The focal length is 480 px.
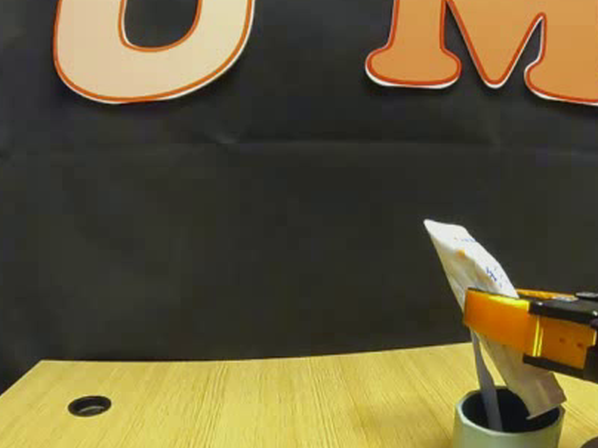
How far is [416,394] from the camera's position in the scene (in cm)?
50.9

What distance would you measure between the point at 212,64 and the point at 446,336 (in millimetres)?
531

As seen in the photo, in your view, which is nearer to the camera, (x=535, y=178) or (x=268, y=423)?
(x=268, y=423)

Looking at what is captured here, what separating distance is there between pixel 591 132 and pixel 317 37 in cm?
41.6

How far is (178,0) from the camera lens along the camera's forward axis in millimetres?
544

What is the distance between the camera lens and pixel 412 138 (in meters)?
0.586

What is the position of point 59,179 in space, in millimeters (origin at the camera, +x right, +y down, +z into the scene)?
(-328, -74, 586)

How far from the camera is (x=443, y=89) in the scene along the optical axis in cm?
57.4

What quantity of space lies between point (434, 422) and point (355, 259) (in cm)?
26.2

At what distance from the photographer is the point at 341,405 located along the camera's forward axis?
497 millimetres

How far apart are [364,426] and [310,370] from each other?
162 mm

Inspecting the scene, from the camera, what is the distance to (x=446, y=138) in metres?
0.586

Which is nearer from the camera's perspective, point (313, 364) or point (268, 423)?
point (268, 423)

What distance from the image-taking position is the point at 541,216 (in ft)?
1.997

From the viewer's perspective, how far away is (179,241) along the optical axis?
60.8cm

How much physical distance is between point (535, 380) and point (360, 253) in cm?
37.9

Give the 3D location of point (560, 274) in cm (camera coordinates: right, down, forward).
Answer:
(38.7, 8.1, 62.4)

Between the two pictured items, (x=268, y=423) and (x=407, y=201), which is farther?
(x=407, y=201)

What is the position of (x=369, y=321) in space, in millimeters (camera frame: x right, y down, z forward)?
(95, 153, 635)

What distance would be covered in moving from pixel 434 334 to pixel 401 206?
21.9 centimetres

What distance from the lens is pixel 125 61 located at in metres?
0.558
